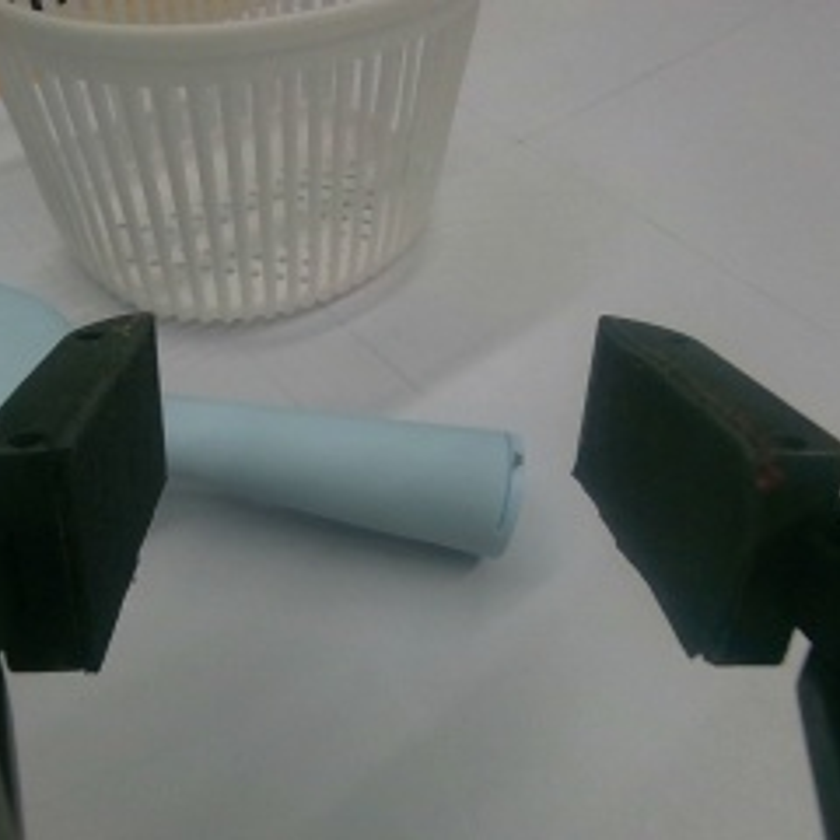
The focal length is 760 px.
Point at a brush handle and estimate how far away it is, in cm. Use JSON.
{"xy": [404, 481], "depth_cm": 17.0}
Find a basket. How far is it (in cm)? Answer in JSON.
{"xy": [229, 120], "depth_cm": 17.0}
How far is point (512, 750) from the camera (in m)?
0.161
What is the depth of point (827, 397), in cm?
22.4
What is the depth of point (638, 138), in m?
0.303
